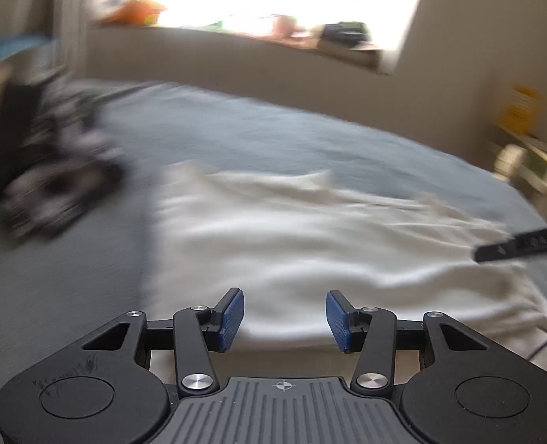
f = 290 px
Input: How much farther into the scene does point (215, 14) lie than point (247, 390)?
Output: The distance from the camera to point (215, 14) exceeds that to point (247, 390) by 139.0 cm.
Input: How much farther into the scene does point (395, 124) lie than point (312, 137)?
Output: The distance from the camera to point (395, 124) exceeds that to point (312, 137) by 75.3 cm.
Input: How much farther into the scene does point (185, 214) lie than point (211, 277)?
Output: The distance from the camera to point (185, 214) exceeds that to point (211, 277) by 4.4 cm.
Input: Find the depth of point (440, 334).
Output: In camera coordinates, point (440, 334) has a depth of 7.7 cm.
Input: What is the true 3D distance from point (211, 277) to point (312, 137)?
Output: Point (211, 277) and point (312, 137) are 38.0 cm apart.
